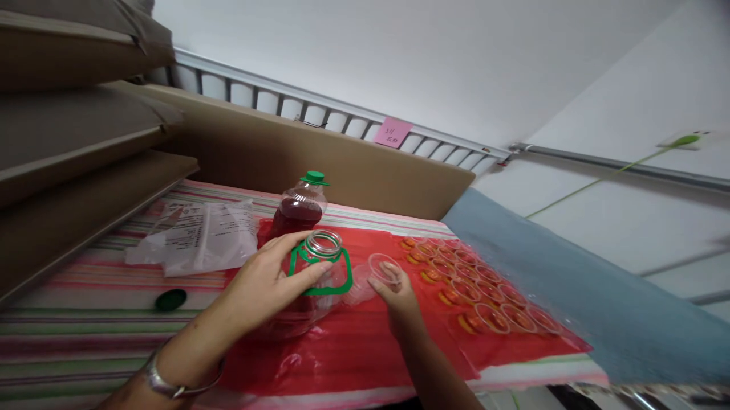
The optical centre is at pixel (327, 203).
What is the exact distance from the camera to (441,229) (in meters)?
0.905

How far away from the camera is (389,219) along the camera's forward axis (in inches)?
32.73

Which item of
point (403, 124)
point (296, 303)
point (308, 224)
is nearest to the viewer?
point (296, 303)

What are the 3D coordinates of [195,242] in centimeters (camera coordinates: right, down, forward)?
(-30.5, 12.0, 41.2)

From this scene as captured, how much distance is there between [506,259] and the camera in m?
0.709

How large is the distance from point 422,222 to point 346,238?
52.4 cm

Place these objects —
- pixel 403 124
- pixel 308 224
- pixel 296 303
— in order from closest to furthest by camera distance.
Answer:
pixel 296 303 → pixel 308 224 → pixel 403 124

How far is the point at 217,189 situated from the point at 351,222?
54.0 centimetres

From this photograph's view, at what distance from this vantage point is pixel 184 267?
356mm

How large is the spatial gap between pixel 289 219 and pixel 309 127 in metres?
0.518

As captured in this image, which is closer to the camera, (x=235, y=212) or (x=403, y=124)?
(x=235, y=212)

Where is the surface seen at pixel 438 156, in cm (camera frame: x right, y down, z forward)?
(59.2, -33.3, 96.2)

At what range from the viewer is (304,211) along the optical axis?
0.438 m

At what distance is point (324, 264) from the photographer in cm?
17.9

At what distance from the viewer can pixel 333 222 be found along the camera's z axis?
692 millimetres

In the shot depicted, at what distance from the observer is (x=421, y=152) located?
3.062ft

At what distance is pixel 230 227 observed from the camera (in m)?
0.441

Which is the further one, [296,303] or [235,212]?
[235,212]

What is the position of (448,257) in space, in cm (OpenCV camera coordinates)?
(40.9, 24.5, 60.6)

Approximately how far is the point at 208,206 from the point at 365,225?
54.2 centimetres

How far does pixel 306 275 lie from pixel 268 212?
0.492 m

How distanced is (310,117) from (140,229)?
0.768 meters
